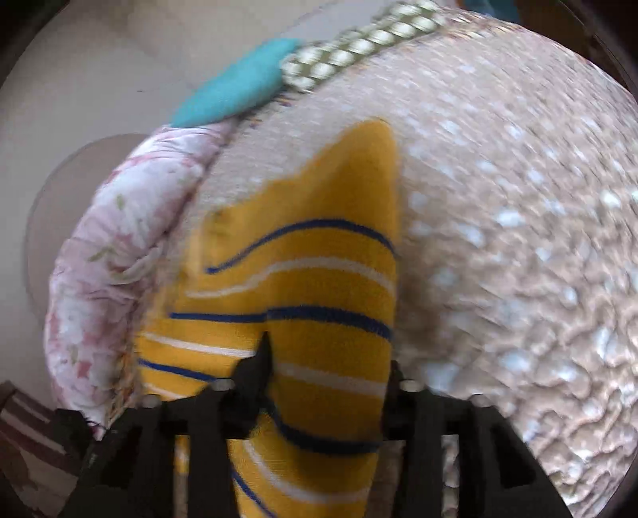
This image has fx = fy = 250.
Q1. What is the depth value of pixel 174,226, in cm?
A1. 57.1 cm.

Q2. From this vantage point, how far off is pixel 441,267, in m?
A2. 0.123 m.

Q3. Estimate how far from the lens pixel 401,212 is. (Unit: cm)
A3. 15.6 cm.

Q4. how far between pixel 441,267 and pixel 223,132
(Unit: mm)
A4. 788 mm.

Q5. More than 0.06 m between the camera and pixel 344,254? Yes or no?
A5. Yes.

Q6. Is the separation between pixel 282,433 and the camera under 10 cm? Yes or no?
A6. Yes.

